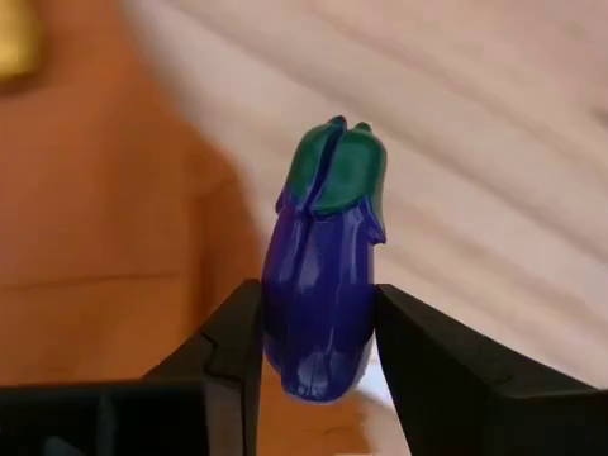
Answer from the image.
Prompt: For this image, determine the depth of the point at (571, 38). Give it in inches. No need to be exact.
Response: about 7 inches

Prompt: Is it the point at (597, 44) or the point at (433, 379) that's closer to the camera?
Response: the point at (433, 379)

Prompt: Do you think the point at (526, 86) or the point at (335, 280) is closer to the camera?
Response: the point at (335, 280)

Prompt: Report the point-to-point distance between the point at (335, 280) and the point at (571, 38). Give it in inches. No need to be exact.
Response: about 7 inches

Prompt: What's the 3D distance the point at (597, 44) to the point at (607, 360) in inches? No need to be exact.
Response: about 6 inches

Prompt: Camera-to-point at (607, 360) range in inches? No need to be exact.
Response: about 9 inches

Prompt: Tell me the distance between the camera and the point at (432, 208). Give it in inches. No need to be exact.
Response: about 8 inches

